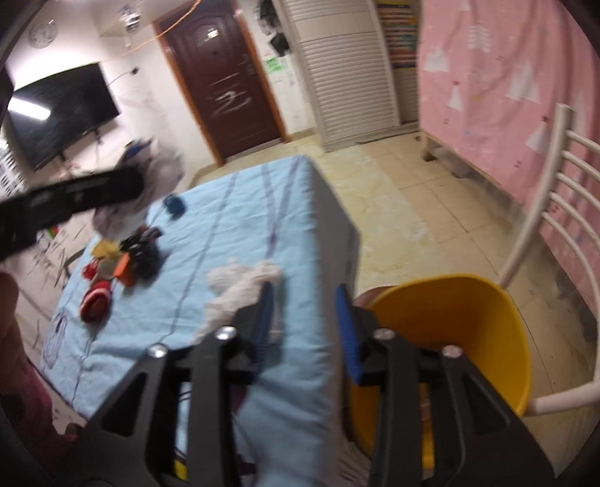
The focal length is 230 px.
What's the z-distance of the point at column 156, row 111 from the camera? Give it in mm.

The distance between the lens and the point at column 156, row 111 is 1777 millimetres.

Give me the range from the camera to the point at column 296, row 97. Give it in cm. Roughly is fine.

In this image, the depth of the point at column 296, row 97 is roughly 212 centimetres.

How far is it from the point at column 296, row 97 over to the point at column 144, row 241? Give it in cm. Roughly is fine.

The segment joining the point at column 296, row 97 and the point at column 144, row 241 has a length of 239 centimetres.

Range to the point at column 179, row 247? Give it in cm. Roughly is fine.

The distance from the camera to the point at column 179, row 247 is 26 centimetres.

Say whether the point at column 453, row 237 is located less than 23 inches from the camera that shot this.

nope

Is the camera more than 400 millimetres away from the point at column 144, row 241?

nope

